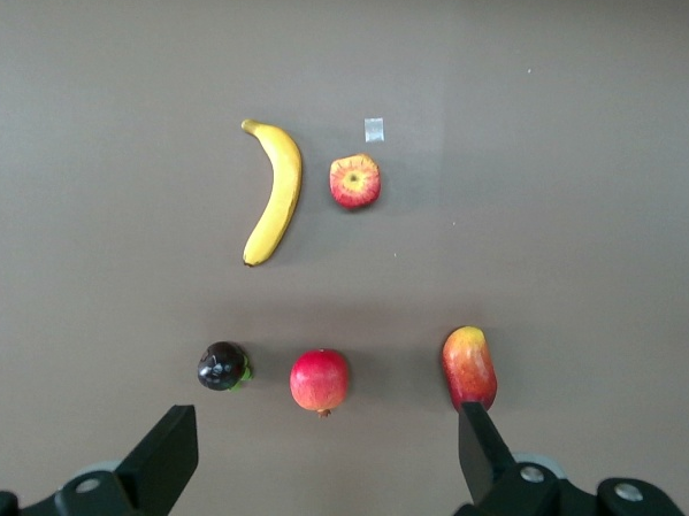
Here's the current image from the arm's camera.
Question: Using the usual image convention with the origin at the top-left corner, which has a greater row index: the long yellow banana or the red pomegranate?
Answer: The red pomegranate.

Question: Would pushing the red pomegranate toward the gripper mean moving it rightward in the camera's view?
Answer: Yes.

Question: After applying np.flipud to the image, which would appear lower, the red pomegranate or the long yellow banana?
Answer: The long yellow banana.

